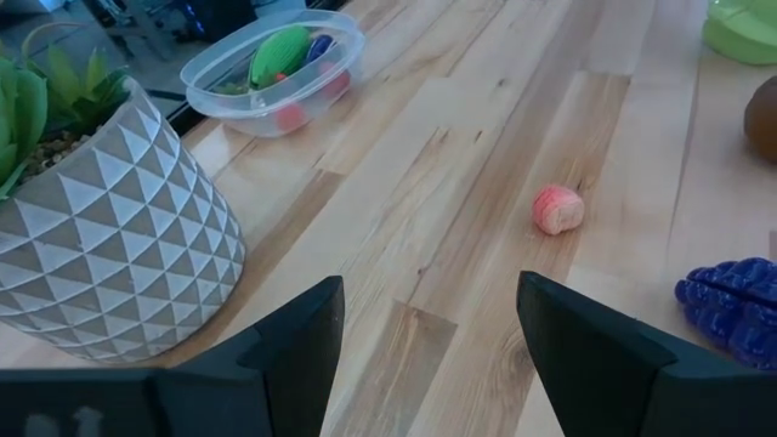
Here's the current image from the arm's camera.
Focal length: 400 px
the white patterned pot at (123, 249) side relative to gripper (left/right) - Left
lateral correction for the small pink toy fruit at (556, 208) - Right by 0.083 m
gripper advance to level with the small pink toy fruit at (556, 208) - 0.117 m
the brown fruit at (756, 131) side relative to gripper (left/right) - Right
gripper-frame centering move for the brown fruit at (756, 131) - Right by 0.203 m, up by 0.028 m
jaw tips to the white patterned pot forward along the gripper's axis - 0.078 m
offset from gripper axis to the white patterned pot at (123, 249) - Left by 0.142 m, down by 0.022 m
